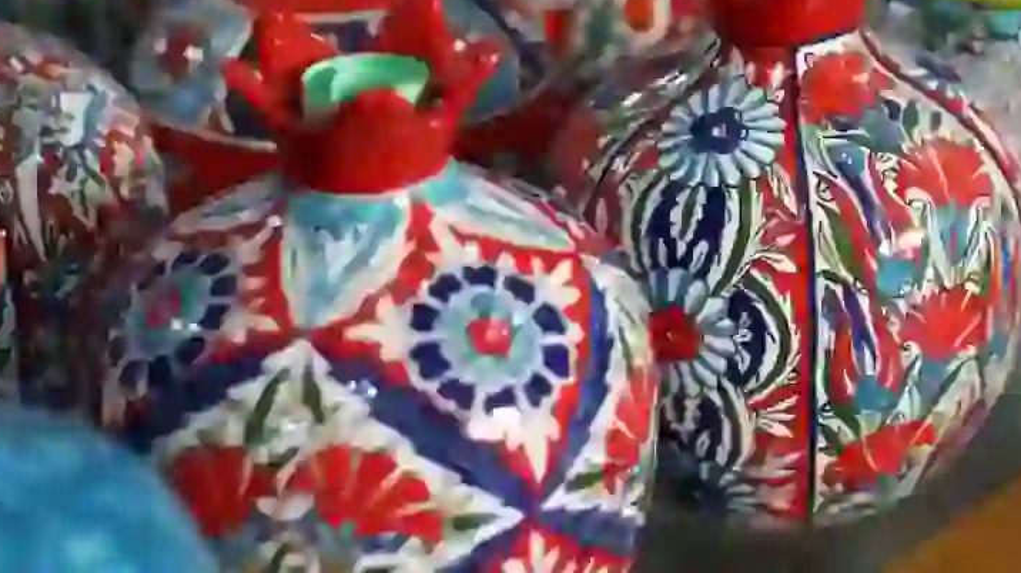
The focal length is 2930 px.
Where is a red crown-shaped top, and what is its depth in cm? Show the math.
Pixel: (375, 114)
Endpoints: (257, 111), (494, 73)
Size in pixels = √((494 − 257)² + (111 − 73)²) = 240 px
Real size ≈ 4.4 cm
Depth = focal length × real size / size in pixels = 2930 × 4.4 / 240 = 53.7 cm
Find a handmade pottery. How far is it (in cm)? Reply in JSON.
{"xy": [809, 233], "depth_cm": 58.2}
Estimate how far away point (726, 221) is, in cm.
58.5
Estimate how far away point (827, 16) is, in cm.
59.7
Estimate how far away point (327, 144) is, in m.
0.528
